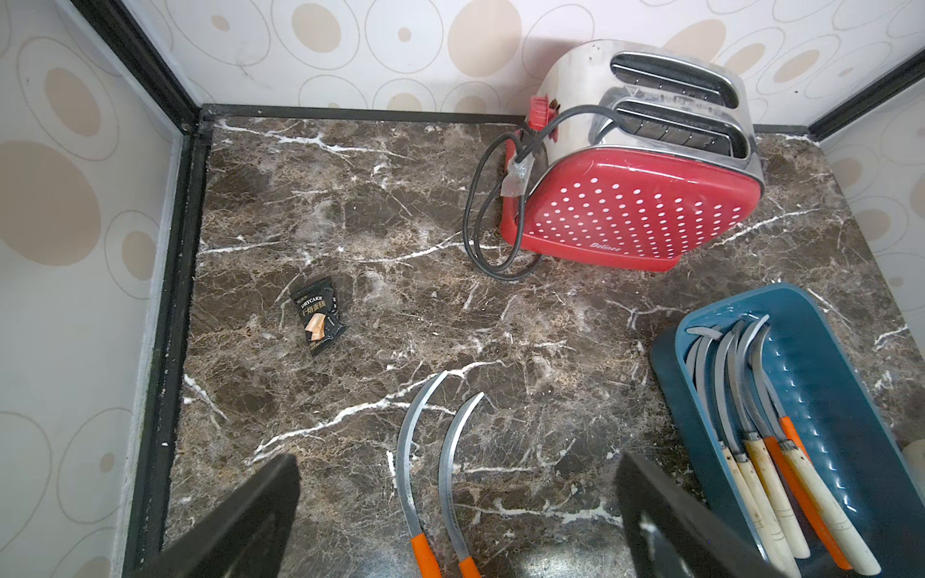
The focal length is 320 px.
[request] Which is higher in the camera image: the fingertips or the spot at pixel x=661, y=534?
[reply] The fingertips.
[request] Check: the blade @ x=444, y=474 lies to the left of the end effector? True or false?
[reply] True.
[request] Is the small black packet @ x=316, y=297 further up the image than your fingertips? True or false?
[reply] True.
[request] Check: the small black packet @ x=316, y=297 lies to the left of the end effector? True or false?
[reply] True.
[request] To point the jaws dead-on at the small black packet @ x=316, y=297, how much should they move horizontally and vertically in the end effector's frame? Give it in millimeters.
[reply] Left by 174mm / down by 100mm.
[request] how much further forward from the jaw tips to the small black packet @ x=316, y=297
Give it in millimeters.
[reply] 286mm.
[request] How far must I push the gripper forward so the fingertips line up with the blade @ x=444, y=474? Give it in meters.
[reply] 0.184m.
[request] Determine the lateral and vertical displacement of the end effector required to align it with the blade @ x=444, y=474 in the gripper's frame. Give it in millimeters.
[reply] Left by 16mm / down by 266mm.
